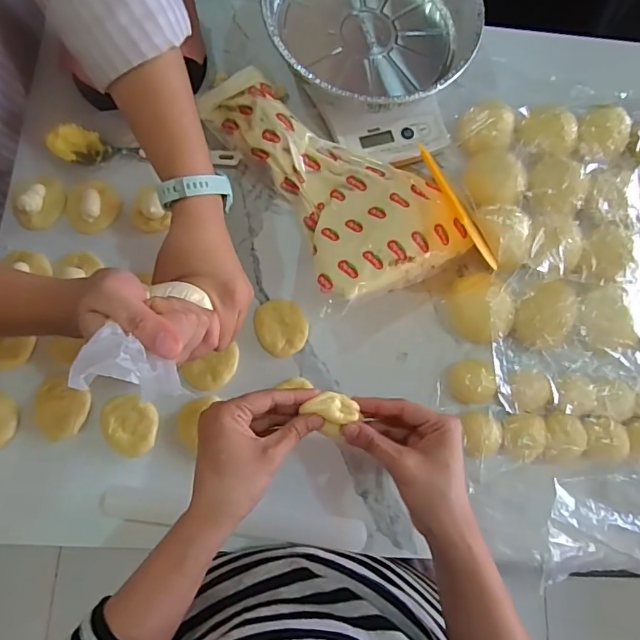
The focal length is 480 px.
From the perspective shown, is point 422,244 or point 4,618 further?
point 4,618

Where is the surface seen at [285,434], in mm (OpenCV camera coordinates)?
(-25, 84, 349)

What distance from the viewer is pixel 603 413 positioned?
0.45m

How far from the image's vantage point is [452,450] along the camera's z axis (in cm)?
35.2

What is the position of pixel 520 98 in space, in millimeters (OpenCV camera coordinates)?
(231, -255, 548)

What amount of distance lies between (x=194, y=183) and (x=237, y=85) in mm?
185

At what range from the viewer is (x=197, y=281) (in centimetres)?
35.8

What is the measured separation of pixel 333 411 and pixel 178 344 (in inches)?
5.40

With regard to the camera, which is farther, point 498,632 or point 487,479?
point 487,479

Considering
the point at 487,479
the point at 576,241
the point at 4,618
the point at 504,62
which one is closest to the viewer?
the point at 487,479

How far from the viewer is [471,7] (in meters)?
0.48

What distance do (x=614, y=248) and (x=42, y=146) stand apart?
1.903ft

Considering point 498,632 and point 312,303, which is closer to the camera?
point 498,632

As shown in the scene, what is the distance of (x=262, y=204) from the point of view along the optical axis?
50.1cm

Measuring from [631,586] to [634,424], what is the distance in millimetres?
1029

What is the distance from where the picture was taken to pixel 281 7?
0.50 metres

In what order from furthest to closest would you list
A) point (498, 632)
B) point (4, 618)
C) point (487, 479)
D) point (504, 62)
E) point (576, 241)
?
point (4, 618), point (504, 62), point (576, 241), point (487, 479), point (498, 632)

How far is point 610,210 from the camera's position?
1.551ft

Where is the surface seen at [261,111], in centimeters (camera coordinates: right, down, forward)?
(-5.8, -20.9, 47.5)

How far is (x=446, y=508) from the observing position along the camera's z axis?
1.088ft

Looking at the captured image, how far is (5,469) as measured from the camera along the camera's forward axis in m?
0.42

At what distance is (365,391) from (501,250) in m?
0.19

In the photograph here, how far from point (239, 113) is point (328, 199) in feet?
0.43
